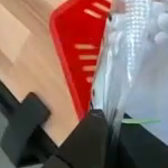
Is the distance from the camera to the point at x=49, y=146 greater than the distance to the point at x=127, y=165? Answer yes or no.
Yes.
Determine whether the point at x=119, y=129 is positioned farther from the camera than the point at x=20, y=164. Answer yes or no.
No.
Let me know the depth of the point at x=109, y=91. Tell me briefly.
That's 10.7 centimetres.
